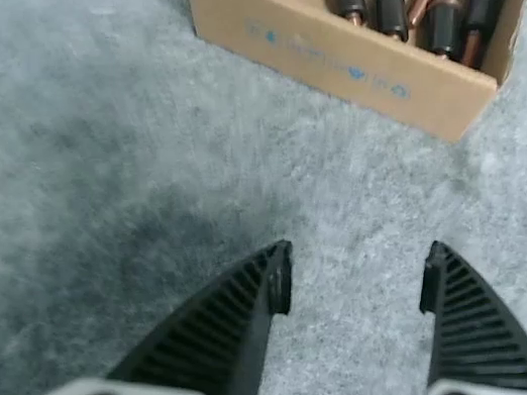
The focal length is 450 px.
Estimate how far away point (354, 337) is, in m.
0.191
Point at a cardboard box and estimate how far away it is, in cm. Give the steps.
Pixel: (325, 51)
Edges: (196, 33), (517, 33)
Size in the image = 517 - 196 = 321 px
Physical size ≈ 16.3 cm
Distance from the camera = focal length × physical size / size in the image = 450 × 16.3 / 321 = 22.9 cm
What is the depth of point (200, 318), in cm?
9.5
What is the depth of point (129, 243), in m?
0.195
